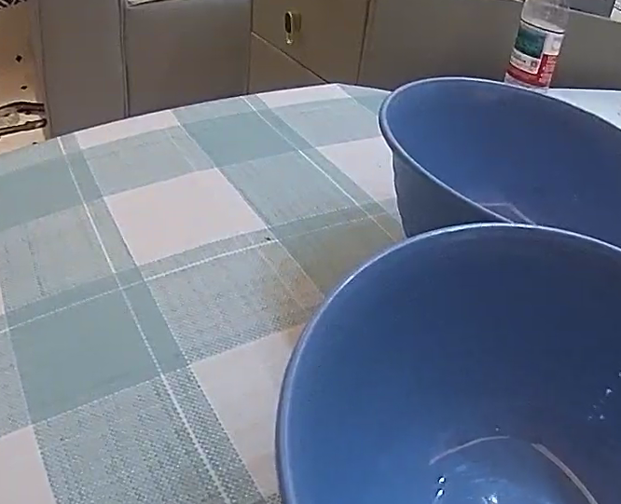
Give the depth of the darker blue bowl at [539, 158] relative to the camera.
31.8 cm
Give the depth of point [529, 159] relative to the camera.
32.0 cm
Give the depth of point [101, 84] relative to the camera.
119.3 cm
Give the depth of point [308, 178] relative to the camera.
36.5 cm
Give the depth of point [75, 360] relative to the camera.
23.6 cm
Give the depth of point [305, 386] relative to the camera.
13.4 cm
